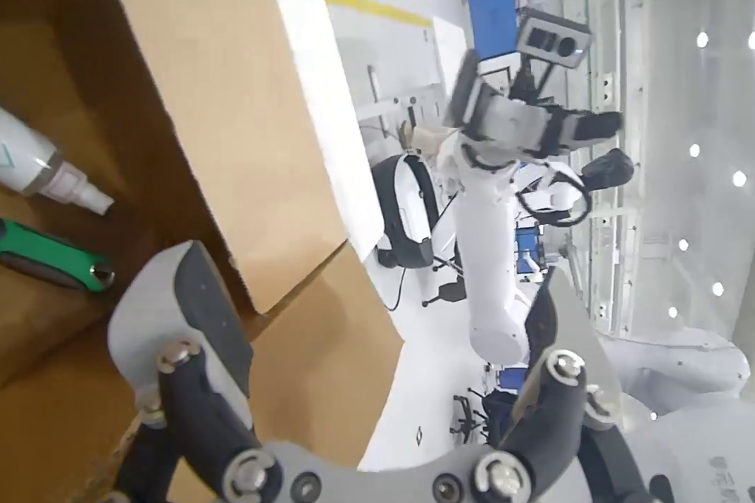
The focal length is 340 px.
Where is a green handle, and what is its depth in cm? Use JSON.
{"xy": [34, 253], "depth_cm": 20.1}
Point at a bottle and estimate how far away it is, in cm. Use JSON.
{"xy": [40, 163], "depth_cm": 19.7}
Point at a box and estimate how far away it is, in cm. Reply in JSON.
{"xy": [194, 101], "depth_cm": 17.3}
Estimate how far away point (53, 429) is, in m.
0.15
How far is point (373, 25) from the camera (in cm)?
237.8
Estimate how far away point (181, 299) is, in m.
0.08
